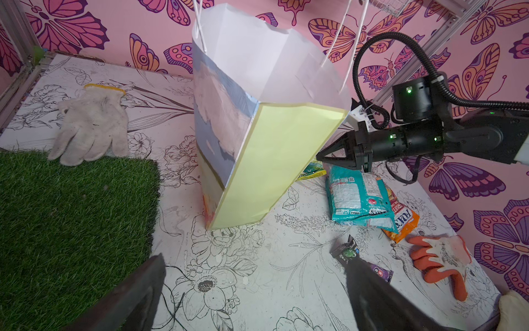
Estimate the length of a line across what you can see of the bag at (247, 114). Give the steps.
Actual size ~ 16.7 cm
Edges: (195, 117), (346, 110)
Size in the image = sqrt((346 - 195)**2 + (117 - 110)**2) = 151 px
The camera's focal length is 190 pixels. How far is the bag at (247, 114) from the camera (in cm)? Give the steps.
Depth = focal length * actual size / size in the image = 190 * 16.7 / 151 = 21.0 cm
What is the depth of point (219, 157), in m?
0.223
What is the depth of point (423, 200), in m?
0.631
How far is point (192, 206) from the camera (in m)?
0.357
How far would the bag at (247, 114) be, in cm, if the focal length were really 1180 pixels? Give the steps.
Depth = focal length * actual size / size in the image = 1180 * 16.7 / 151 = 130.5 cm
